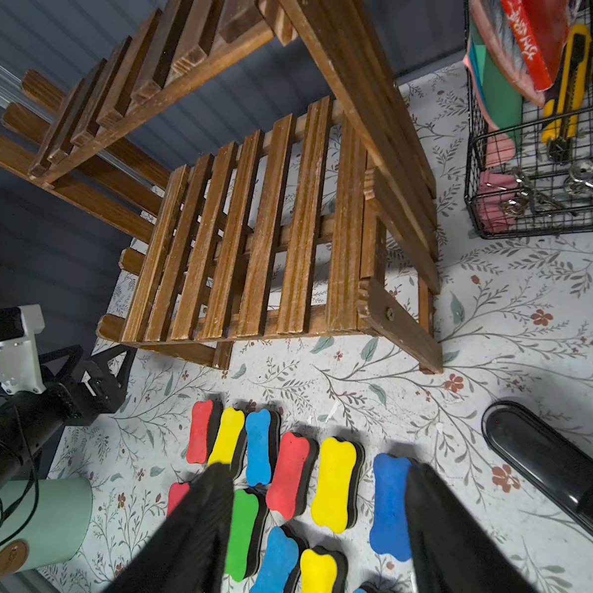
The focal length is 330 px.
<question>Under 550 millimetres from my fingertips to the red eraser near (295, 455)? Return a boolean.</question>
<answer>True</answer>
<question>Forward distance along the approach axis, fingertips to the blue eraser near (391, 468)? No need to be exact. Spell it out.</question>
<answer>One hundred thirty-two millimetres</answer>
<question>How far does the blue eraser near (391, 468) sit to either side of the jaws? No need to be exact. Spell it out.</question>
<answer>Fifty-nine millimetres to the right</answer>
